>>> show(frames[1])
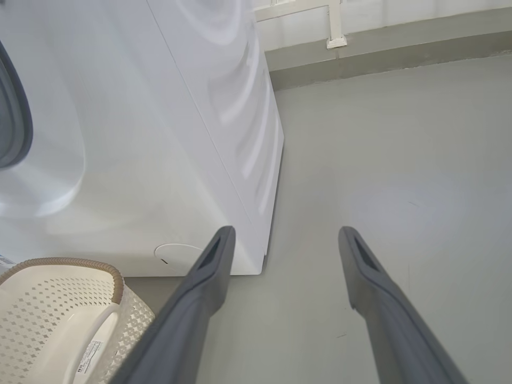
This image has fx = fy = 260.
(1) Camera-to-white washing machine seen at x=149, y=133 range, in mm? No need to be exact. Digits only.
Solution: 241
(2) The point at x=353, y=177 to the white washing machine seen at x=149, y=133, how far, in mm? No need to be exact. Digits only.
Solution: 419
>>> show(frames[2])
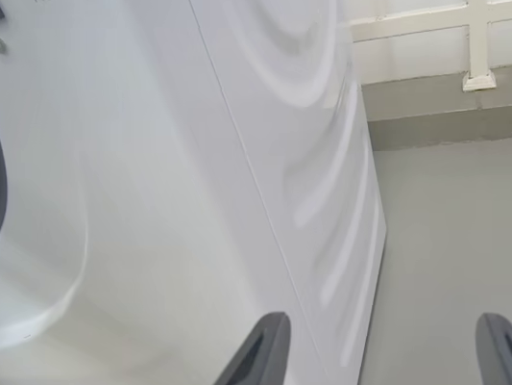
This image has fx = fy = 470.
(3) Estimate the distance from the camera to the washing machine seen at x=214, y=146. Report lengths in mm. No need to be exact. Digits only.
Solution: 277
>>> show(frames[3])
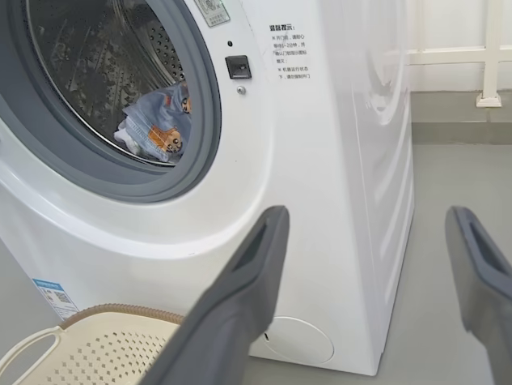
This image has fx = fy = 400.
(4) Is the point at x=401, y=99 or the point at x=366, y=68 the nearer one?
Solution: point at x=366, y=68
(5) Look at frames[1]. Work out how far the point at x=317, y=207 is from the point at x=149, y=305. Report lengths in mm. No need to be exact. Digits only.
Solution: 354
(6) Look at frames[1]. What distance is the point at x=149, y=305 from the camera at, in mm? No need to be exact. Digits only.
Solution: 477
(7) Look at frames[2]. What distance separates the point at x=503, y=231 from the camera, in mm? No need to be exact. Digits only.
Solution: 645
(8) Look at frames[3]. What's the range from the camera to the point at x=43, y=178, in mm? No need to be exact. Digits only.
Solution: 599
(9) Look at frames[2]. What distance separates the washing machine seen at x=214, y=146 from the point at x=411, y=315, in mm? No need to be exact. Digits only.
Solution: 410
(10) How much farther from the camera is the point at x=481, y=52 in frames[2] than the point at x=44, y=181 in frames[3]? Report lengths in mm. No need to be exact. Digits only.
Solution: 295
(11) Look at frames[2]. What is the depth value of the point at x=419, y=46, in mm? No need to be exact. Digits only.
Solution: 995
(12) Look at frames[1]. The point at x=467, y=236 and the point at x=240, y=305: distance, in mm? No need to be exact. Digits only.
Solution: 373
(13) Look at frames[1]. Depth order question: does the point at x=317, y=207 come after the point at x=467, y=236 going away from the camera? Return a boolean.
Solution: True
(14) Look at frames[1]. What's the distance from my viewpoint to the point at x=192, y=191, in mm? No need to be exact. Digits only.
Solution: 292
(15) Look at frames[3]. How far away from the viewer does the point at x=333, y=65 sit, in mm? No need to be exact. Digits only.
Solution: 318
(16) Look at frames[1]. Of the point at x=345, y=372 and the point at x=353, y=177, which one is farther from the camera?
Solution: point at x=353, y=177
